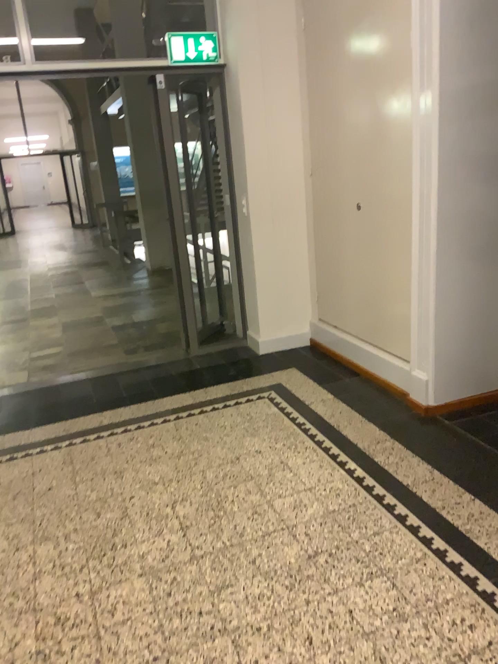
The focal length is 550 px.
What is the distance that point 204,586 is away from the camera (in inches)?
79.5

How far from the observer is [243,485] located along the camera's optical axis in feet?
8.65

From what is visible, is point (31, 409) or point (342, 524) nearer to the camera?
point (342, 524)

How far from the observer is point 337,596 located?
1.92m

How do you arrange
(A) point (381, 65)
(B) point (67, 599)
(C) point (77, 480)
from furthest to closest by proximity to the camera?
(A) point (381, 65)
(C) point (77, 480)
(B) point (67, 599)

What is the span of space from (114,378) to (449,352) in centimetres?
238

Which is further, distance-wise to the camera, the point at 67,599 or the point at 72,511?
the point at 72,511

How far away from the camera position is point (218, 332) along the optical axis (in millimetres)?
4824

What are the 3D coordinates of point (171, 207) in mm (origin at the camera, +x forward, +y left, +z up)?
(4148, 576, 881)

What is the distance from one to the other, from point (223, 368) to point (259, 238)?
40.1 inches

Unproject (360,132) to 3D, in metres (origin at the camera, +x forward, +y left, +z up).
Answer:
(3.35, -0.68, 1.17)

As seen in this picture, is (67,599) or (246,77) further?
(246,77)

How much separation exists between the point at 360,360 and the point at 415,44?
1.96m

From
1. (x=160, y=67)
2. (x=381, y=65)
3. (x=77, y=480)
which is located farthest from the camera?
(x=160, y=67)

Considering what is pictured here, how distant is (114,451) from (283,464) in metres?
0.96

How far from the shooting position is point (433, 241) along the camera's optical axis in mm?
2904

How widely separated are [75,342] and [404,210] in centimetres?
316

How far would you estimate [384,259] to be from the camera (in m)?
3.35

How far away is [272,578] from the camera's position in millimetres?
2029

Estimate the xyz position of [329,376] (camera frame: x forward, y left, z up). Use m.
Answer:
(3.86, -0.57, -0.36)

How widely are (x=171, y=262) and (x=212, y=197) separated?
2.89 ft

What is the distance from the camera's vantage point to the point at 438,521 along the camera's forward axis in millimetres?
2250

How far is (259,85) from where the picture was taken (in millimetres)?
3854
